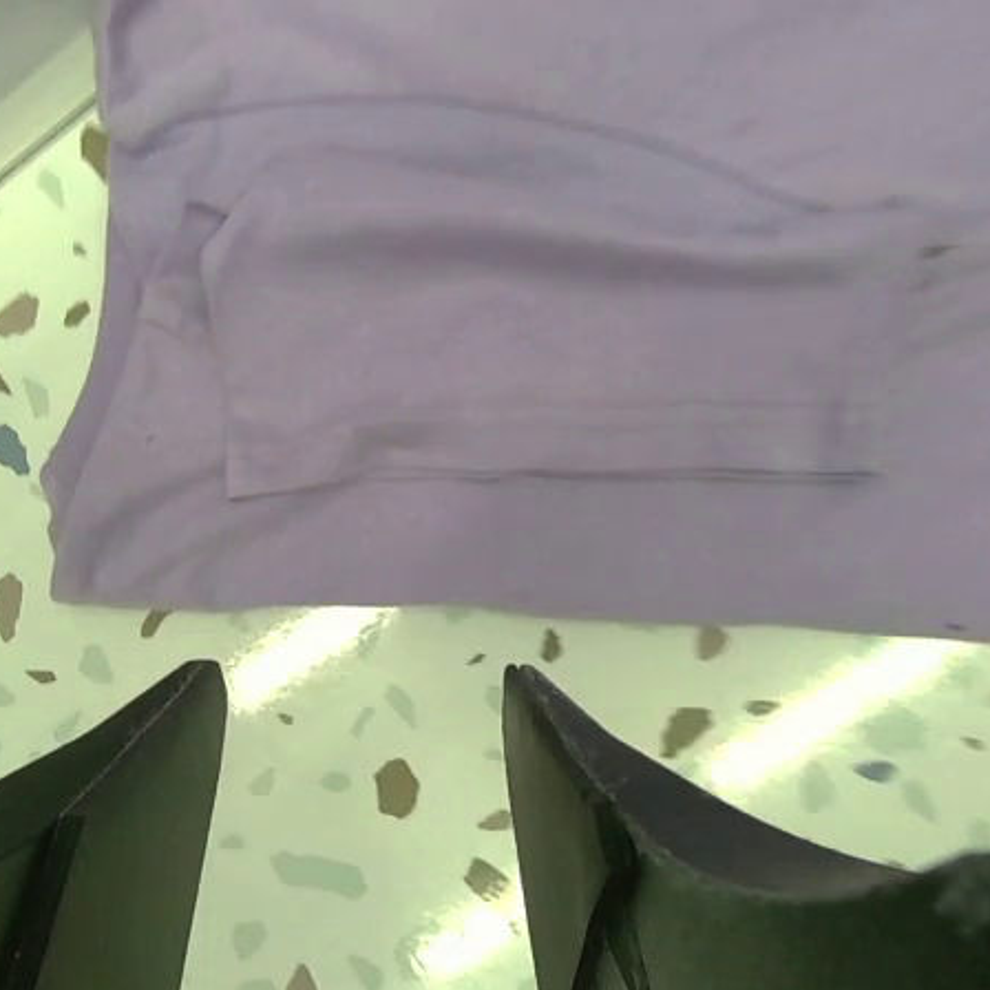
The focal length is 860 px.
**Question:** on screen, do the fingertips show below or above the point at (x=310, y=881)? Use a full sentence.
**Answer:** The fingertips appear above the point at (x=310, y=881) in the 2D image.

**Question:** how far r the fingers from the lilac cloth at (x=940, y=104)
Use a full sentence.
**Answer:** The separation between the fingertips and the lilac cloth at (x=940, y=104) measures 24.0 cm.

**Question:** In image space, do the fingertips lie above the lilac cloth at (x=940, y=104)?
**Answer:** No.

